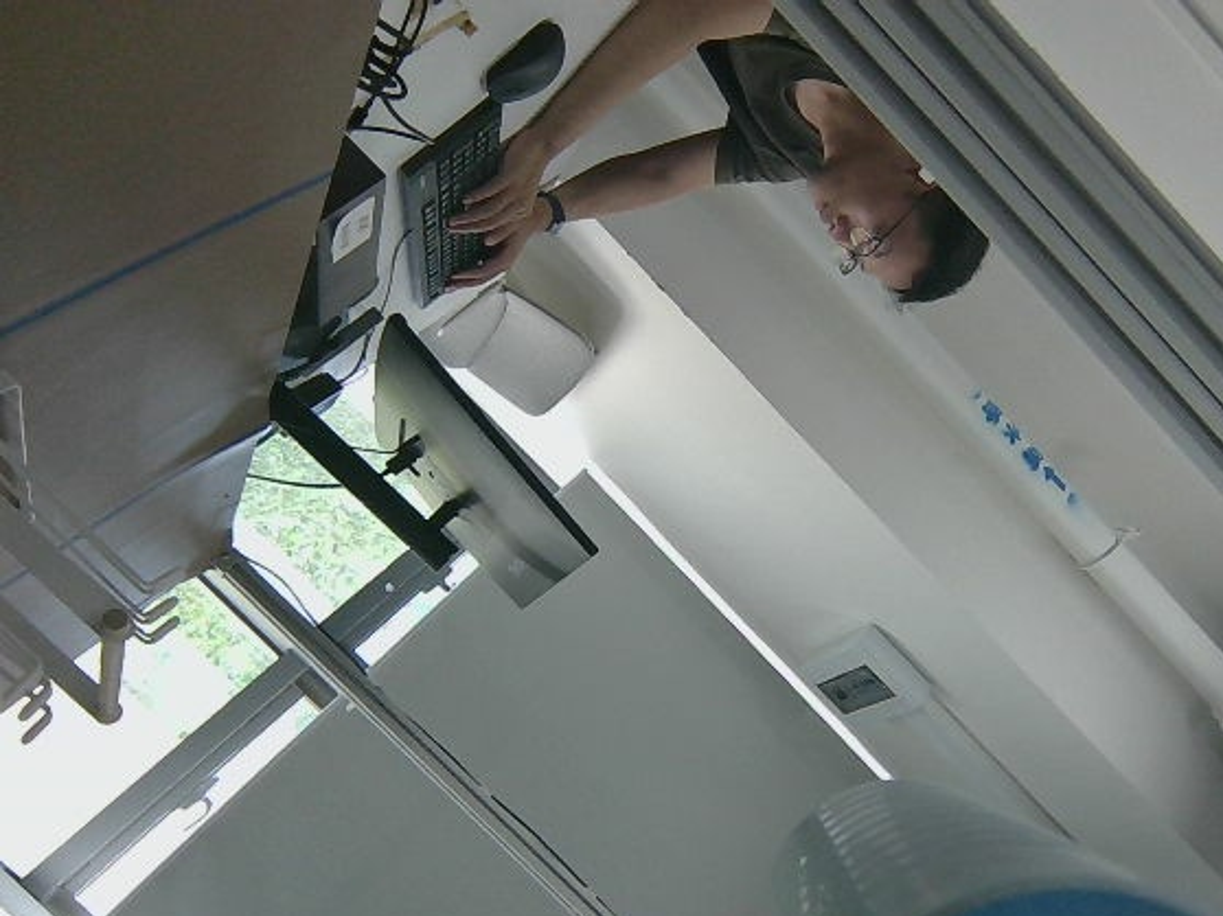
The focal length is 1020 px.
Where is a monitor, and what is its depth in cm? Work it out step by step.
Pixel: (489, 502)
Opposite edges: (375, 366), (555, 582)
Apparent size = sqrt((555 - 375)**2 + (582 - 366)**2) = 281 px
Physical size ~ 31.5 cm
Depth = focal length * physical size / apparent size = 1020 * 31.5 / 281 = 114.3 cm
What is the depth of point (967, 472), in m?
2.57
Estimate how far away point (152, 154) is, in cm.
57.3
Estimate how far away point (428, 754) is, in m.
1.38
